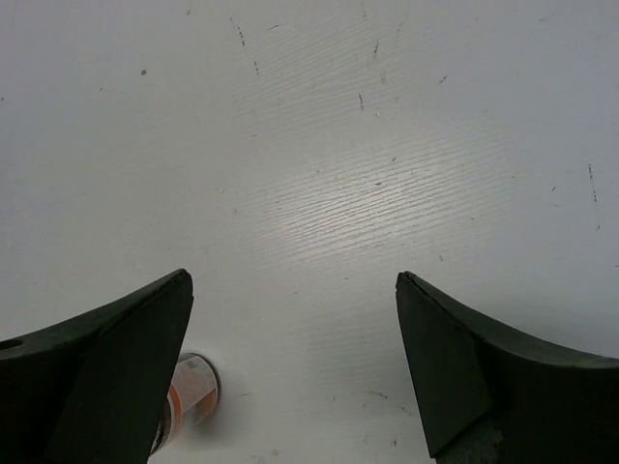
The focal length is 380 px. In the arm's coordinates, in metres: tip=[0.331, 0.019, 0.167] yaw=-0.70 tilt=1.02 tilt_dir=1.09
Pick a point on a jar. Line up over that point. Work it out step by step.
Jar: at (189, 401)
Spot straight below the gripper: (368, 278)
Error right in the picture ≈ -0.131 m
Error up in the picture ≈ -0.096 m
Picture right, in the arm's axes = (cos(yaw), sin(yaw)) = (cos(-0.70), sin(-0.70)) = (0.765, -0.644)
Picture up, in the arm's axes = (-sin(yaw), cos(yaw)) = (0.644, 0.765)
Move = error right × picture right + error up × picture up = -0.131 × (0.765, -0.644) + (-0.096) × (0.644, 0.765) = (-0.162, 0.011) m
Goal = tip + move = (0.331, 0.019) + (-0.162, 0.011) = (0.169, 0.030) m
Distance to move = √((-0.162)² + 0.011²) = 0.162 m
Lined up before moving (within 0.02 m)? 0.162 ≥ 0.02, so no
